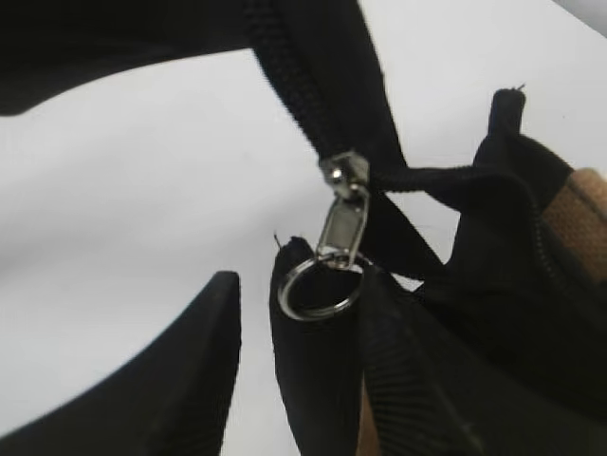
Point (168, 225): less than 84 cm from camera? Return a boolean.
true
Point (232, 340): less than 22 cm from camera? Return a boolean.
true
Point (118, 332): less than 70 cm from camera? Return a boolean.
true
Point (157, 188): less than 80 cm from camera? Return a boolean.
true
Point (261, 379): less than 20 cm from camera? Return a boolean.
false
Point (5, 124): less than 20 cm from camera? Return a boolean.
false
